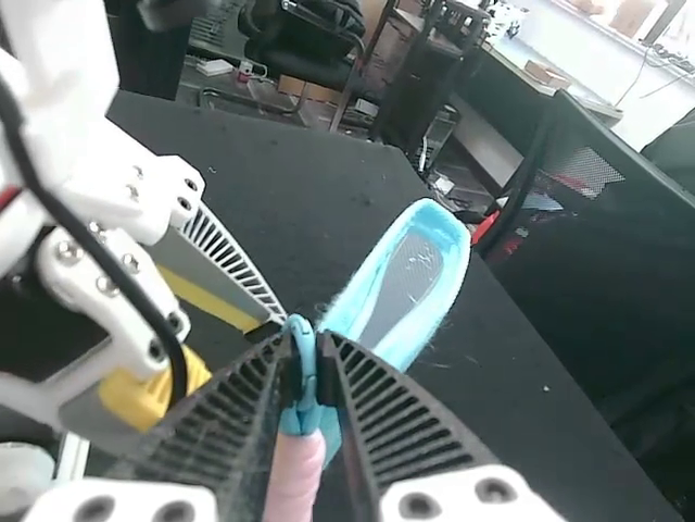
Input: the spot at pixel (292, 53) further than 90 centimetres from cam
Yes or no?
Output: yes
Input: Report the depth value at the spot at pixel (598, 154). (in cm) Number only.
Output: 72.9
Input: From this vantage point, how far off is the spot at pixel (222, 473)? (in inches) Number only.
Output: 3.2
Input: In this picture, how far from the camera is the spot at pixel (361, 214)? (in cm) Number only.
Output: 56.8
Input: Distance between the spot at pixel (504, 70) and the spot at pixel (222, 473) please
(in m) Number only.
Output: 2.313
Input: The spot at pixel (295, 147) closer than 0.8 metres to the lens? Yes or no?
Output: yes
